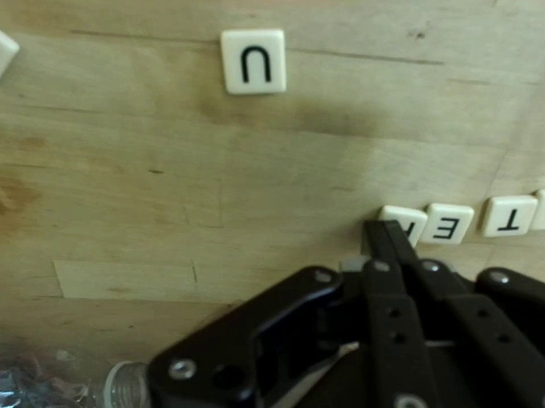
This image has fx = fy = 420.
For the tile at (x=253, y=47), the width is 19 mm.
